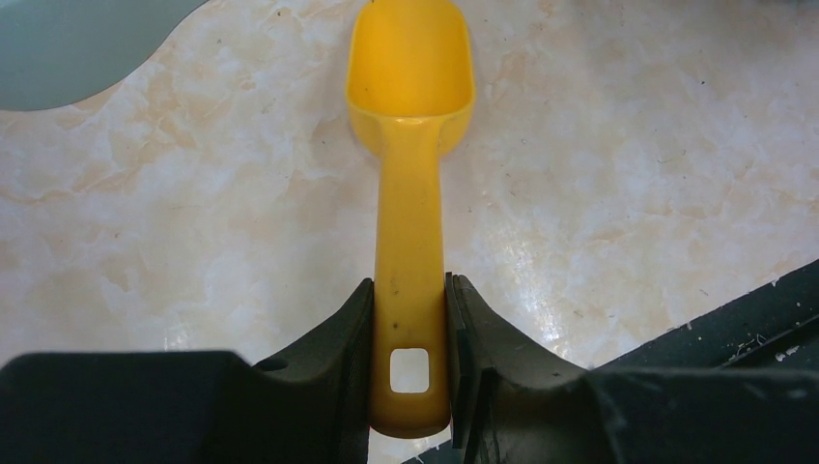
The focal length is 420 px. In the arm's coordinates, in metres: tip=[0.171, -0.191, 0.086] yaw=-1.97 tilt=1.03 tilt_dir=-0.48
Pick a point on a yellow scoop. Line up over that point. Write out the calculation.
Yellow scoop: pixel (410, 84)
Going straight down, the gripper lands at: (416, 286)
Gap right in the picture ≈ 0.001 m
Gap up in the picture ≈ 0.093 m
Picture right, in the arm's axes = (cos(yaw), sin(yaw)) = (cos(-1.97), sin(-1.97)) = (-0.389, -0.921)
Picture up, in the arm's axes = (-sin(yaw), cos(yaw)) = (0.921, -0.389)
Move = gap right × picture right + gap up × picture up = 0.001 × (-0.389, -0.921) + 0.093 × (0.921, -0.389) = (0.085, -0.037) m
Goal = tip + move = (0.171, -0.191) + (0.085, -0.037) = (0.256, -0.228) m
Length of the move = √(0.085² + (-0.037)²) = 0.093 m
Lined up to begin with (within 0.02 m)? 0.093 ≥ 0.02, so no
